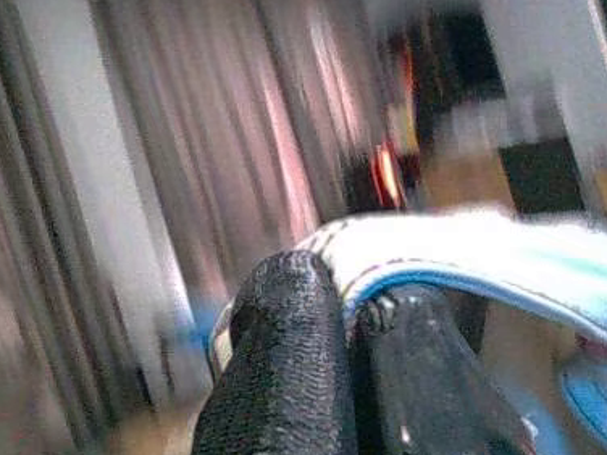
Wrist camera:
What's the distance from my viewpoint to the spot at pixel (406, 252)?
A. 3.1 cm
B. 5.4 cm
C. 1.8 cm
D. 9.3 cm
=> D
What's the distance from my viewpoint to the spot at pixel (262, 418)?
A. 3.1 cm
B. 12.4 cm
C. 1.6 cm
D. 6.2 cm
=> D
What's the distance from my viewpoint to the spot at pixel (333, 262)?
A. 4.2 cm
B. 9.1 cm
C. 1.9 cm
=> B
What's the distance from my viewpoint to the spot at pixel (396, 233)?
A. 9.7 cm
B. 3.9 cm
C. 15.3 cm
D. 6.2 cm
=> A
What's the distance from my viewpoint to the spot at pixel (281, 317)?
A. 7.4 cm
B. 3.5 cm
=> A
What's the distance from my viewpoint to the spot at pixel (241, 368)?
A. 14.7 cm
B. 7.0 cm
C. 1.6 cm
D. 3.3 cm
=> B
